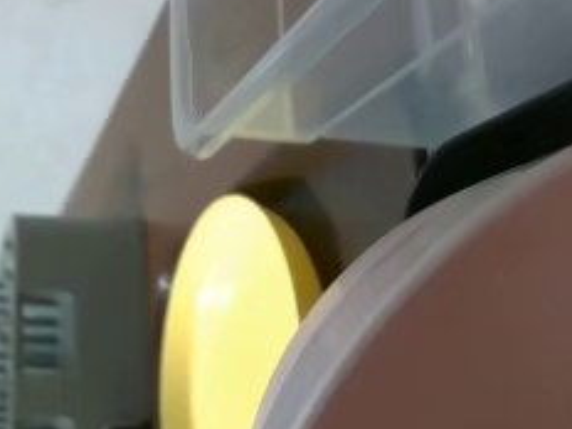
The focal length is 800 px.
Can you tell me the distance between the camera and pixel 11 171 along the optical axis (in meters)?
0.877

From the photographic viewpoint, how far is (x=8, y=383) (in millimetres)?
548

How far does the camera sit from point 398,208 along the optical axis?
307 mm

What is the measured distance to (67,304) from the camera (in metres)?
0.588

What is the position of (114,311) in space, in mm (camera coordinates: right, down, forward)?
(-131, 74, 599)

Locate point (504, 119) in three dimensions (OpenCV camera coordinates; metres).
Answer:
(0.054, -0.023, 0.208)

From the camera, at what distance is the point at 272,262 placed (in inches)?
15.50

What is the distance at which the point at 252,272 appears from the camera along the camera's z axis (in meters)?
0.416

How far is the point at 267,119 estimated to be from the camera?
215mm

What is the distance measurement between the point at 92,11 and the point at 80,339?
0.858 feet

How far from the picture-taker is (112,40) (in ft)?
2.222

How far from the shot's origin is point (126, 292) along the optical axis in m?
0.610

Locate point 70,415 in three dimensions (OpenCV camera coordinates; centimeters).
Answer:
(-15.4, 14.3, 55.2)
